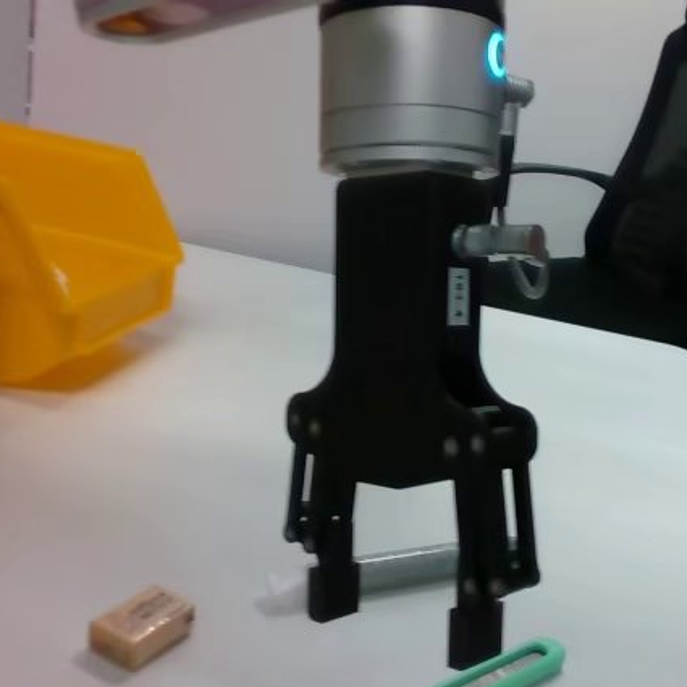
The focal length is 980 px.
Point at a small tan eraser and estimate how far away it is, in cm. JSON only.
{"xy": [152, 621], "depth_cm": 35.4}
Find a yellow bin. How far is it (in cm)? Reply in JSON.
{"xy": [78, 257], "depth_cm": 63.4}
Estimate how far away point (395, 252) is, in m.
0.283
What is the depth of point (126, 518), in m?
0.444
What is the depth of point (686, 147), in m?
2.264
